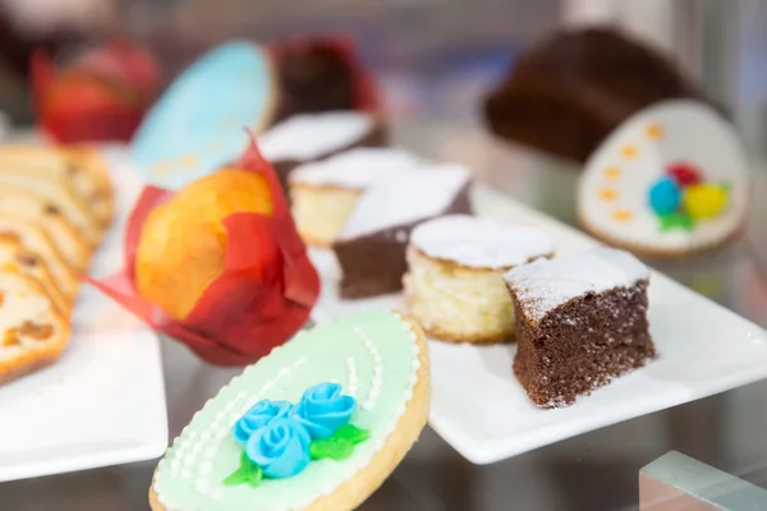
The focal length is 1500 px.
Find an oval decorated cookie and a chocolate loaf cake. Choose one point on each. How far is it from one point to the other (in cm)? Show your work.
Oval decorated cookie: pixel (667, 182), depth ≈ 71.7 cm
Chocolate loaf cake: pixel (582, 90), depth ≈ 82.9 cm
Offset in the image plane ≈ 6.2 cm
Depth offset = 82.9 - 71.7 = 11.2 cm
Total distance = √(offset in the image plane² + depth offset²) = √(6.2² + 11.2²) = 12.8 cm
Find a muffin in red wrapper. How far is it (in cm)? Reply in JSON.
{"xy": [242, 285], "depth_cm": 60.7}
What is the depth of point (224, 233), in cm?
61.4
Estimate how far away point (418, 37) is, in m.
0.985
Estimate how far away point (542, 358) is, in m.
0.564
